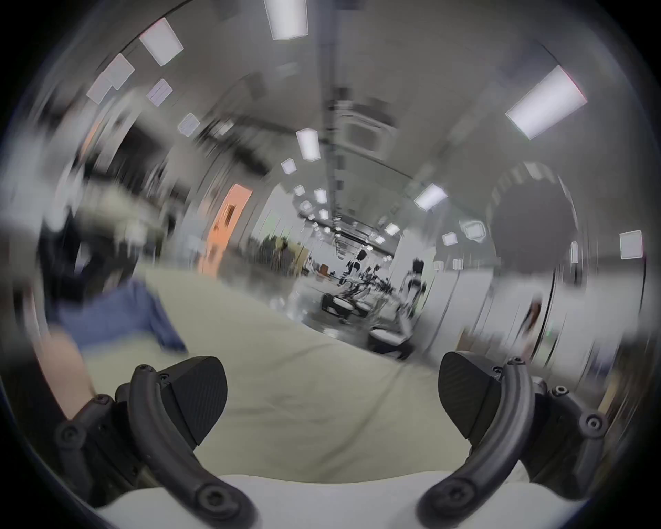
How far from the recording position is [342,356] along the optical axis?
100.3 centimetres

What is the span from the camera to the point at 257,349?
2.354 feet

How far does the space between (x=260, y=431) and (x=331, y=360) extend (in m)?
0.60

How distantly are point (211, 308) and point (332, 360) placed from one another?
70.6cm

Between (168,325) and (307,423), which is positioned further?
(168,325)

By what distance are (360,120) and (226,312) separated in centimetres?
363.6

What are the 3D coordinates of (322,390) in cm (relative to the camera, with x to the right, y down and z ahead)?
(-2.9, 43.2, 58.8)

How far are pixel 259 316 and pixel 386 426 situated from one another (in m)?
0.99

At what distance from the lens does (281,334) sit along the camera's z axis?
1.02 metres

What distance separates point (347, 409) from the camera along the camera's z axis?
0.51 meters

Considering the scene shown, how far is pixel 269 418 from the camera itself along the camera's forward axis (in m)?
0.37

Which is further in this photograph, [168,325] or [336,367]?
[336,367]

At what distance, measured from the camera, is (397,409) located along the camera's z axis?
556 mm

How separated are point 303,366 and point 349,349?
51.1 cm

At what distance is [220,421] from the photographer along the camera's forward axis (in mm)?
290

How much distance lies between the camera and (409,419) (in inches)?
19.51

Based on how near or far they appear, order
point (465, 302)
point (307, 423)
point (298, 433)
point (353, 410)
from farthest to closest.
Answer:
point (465, 302), point (353, 410), point (307, 423), point (298, 433)

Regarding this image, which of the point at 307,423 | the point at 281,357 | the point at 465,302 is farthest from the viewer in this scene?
the point at 465,302

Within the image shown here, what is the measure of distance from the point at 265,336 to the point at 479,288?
3.25m

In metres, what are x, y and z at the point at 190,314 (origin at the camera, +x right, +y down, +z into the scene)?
(-0.637, 0.227, 0.725)

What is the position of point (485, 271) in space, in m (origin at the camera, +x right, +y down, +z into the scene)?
(2.529, 0.107, 2.554)

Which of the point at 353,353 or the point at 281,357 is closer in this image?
the point at 281,357

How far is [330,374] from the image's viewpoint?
724 mm
